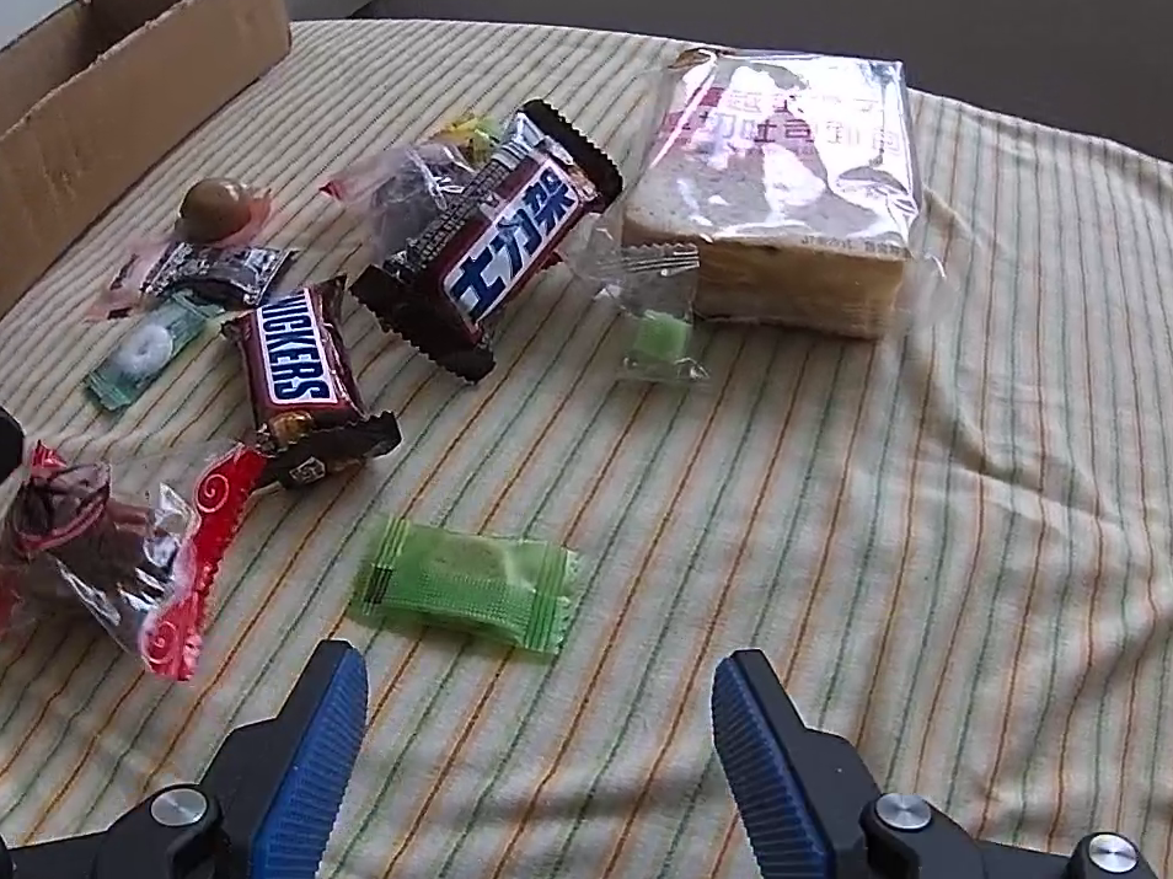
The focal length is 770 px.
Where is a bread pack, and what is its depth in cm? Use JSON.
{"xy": [788, 196], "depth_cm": 18.6}
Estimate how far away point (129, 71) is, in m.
0.250
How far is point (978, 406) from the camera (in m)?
0.178
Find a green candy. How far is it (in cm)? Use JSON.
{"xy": [475, 582], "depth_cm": 15.9}
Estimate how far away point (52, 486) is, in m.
0.148
